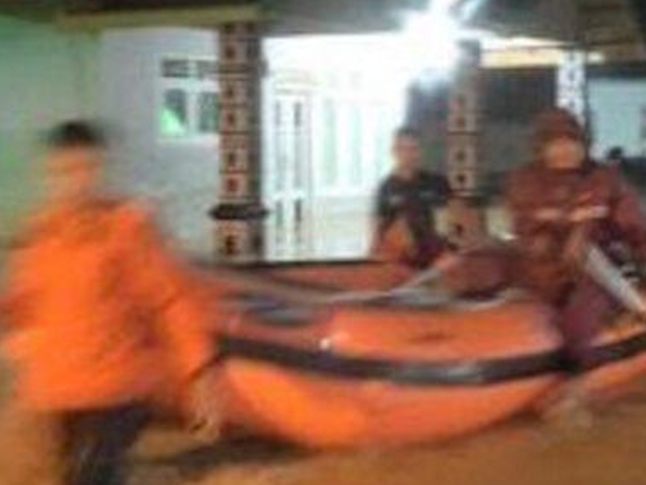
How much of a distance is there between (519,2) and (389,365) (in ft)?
65.6

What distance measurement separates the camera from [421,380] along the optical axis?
33.7ft

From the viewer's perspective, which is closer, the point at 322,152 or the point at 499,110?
the point at 322,152

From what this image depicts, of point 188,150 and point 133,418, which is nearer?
point 133,418

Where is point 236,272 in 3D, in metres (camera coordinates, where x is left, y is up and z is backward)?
(0.45, -0.16, -11.19)

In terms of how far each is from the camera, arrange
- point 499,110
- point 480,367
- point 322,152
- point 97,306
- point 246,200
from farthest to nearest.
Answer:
point 499,110
point 322,152
point 246,200
point 480,367
point 97,306

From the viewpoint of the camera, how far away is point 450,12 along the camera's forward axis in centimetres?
2686

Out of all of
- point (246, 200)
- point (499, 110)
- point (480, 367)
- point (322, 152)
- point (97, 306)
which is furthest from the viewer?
point (499, 110)

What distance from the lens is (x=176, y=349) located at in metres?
8.49

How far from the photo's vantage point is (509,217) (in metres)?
12.2

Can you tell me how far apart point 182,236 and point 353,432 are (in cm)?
1562

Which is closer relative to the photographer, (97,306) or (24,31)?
(97,306)

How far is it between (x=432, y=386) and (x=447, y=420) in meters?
0.26

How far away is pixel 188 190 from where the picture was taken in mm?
26080

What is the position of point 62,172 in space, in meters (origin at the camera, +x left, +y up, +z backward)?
(0.99, 0.27, -8.18)

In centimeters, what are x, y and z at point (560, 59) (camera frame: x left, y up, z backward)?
(-370, 284, -3305)

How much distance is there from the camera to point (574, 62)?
32.8 meters

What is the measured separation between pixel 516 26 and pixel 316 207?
3759mm

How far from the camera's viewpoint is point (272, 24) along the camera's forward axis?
23612mm

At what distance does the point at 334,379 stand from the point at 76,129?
7.60 ft

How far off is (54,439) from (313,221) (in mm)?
20348

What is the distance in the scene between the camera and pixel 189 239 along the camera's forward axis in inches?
1011

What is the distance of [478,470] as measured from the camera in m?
10.0
